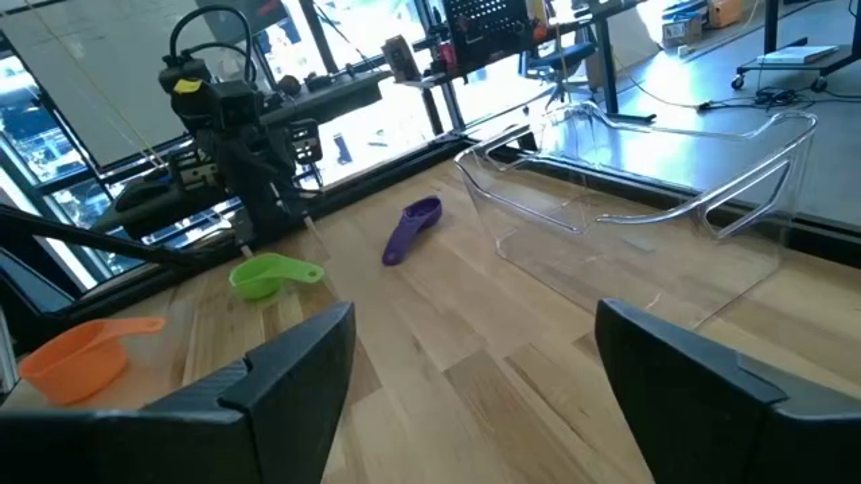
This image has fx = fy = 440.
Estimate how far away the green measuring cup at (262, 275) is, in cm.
54.6
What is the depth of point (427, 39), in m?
2.783
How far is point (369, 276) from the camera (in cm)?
51.1
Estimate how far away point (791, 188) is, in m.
0.296
